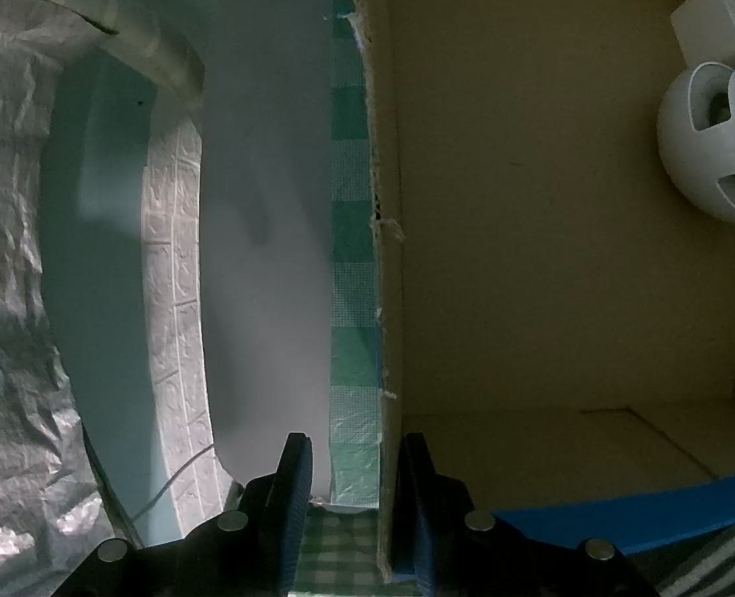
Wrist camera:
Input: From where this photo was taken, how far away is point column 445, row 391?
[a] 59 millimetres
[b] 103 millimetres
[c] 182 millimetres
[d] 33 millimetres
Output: [c] 182 millimetres
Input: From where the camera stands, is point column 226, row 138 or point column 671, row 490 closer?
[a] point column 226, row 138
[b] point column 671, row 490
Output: [b] point column 671, row 490
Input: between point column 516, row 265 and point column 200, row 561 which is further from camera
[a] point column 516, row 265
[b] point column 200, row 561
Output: [a] point column 516, row 265
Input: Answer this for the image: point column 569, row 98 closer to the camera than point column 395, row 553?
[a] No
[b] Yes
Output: [a] No
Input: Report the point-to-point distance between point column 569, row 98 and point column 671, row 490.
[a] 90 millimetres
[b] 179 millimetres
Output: [b] 179 millimetres
